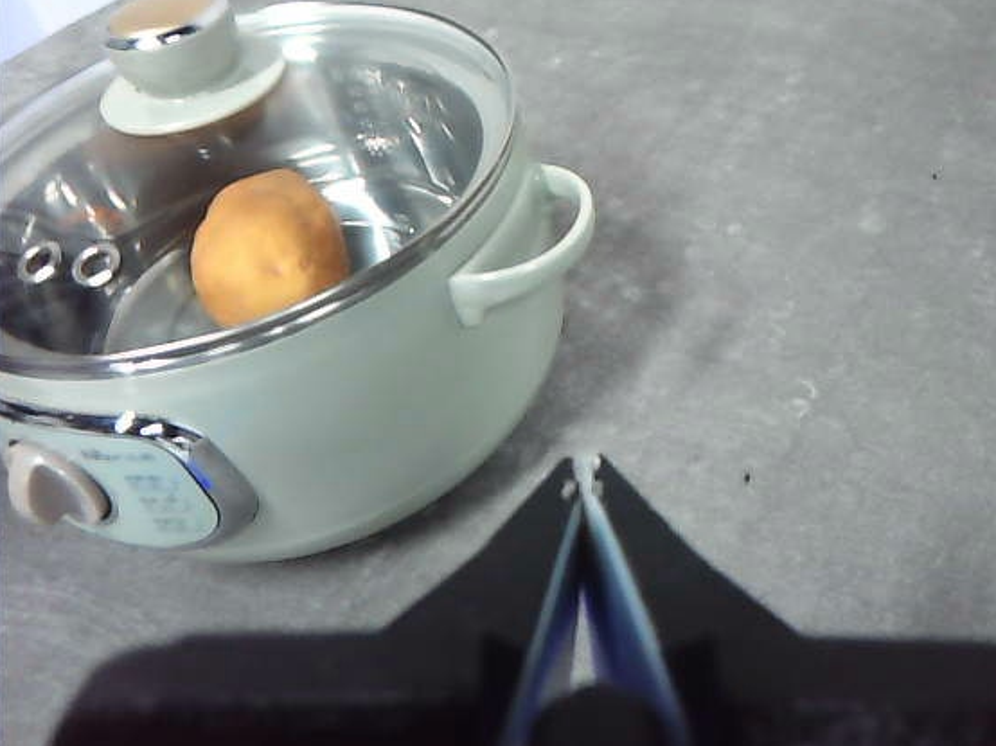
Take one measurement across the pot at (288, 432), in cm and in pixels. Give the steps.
Real span ≈ 25.3 cm
Edges: (255, 558), (314, 4)
Apparent span = √((314 − 255)² + (558 − 4)²) = 557 px
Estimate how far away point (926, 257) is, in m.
0.430
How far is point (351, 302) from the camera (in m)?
0.262
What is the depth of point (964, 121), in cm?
50.7
